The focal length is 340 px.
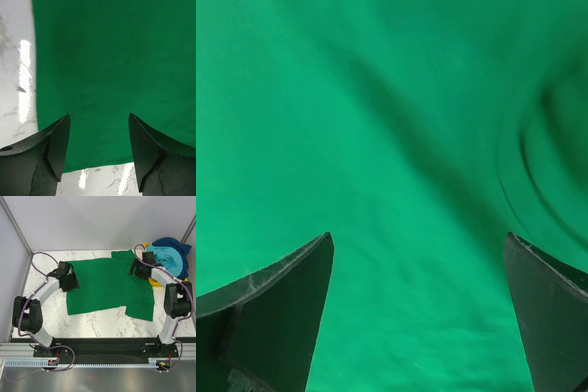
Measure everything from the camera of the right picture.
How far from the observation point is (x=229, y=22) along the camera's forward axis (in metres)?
0.26

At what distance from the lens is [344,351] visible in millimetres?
283

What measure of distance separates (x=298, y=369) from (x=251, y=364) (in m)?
0.03

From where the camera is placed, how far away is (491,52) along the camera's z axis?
0.613 feet

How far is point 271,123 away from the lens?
0.26 meters

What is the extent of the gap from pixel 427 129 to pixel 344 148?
0.06 meters

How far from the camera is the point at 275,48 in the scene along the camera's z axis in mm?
246

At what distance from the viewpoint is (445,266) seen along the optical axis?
0.23m

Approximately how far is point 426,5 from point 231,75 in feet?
0.52

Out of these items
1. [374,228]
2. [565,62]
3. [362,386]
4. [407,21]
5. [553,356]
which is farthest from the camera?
[362,386]

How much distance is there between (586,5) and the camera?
0.17 m

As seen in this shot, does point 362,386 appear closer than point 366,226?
No

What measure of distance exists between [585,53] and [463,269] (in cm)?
14.6

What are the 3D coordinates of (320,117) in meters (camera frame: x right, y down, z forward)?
(-0.049, -0.055, 0.242)

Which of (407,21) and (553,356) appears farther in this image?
(407,21)

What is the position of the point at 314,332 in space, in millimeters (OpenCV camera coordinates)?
(-28, 50, 125)

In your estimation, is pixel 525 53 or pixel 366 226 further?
pixel 366 226

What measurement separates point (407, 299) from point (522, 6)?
0.651 ft

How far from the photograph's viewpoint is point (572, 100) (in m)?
0.18

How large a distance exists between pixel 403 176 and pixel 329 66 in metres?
0.09

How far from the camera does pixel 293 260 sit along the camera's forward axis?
0.12m

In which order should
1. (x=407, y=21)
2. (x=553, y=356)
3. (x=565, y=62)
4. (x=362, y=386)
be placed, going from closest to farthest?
(x=553, y=356) < (x=565, y=62) < (x=407, y=21) < (x=362, y=386)

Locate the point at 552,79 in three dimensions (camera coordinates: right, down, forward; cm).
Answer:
(8.9, -6.5, 17.9)
